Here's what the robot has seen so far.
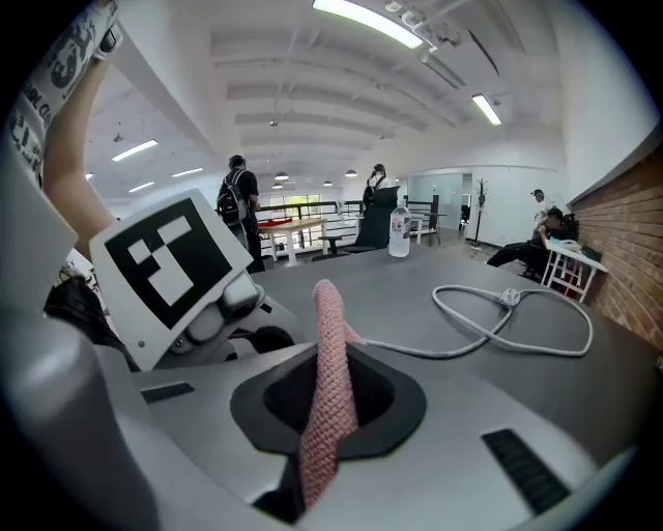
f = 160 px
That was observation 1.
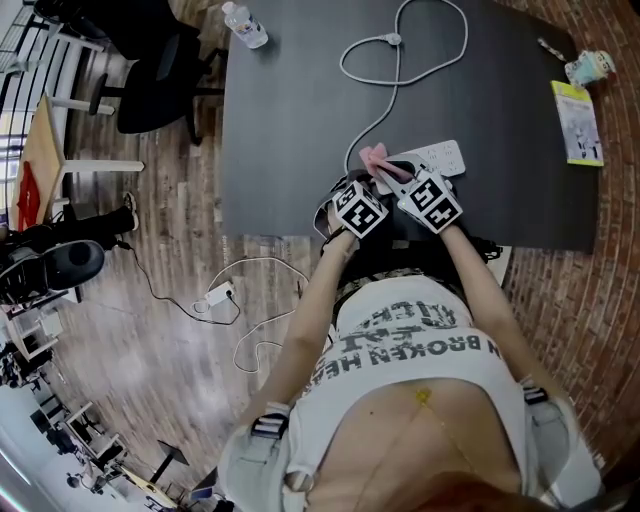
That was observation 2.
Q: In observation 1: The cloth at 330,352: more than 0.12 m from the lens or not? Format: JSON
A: {"estimate": false}
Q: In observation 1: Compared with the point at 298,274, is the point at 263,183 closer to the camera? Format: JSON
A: {"estimate": false}
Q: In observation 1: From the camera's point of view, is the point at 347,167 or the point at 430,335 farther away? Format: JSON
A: {"estimate": "point at 347,167"}
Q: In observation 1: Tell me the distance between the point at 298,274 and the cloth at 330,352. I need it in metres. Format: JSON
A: {"estimate_m": 0.39}
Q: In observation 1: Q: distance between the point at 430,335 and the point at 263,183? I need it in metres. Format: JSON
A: {"estimate_m": 6.33}
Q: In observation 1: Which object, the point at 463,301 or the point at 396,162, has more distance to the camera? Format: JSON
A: {"estimate": "point at 396,162"}
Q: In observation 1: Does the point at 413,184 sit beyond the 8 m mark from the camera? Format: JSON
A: {"estimate": false}
